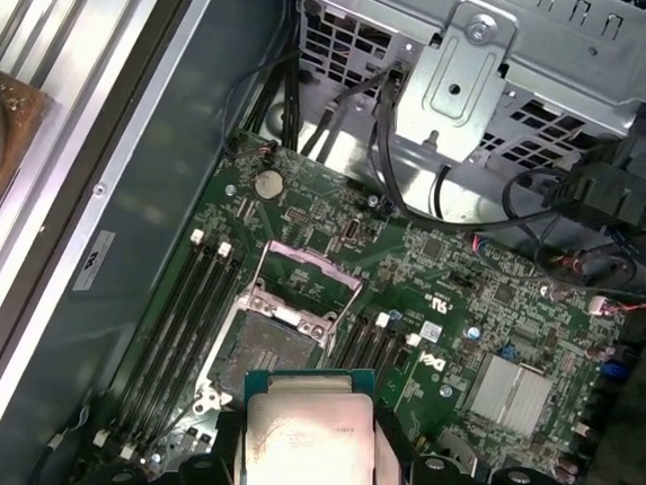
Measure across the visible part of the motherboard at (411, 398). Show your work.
True span ≈ 30.8 cm
Endpoints: (160, 282), (576, 474)
Span in the image = √((576 − 160)² + (474 − 282)²) = 458 px
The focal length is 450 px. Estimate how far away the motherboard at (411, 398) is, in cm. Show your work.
Distance from the camera = focal length × true span / span in the image = 450 × 30.8 / 458 = 30.3 cm
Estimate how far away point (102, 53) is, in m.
0.347
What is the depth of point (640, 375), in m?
0.283
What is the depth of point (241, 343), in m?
0.307
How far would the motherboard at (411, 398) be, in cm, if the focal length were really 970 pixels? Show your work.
Distance from the camera = focal length × true span / span in the image = 970 × 30.8 / 458 = 65.2 cm
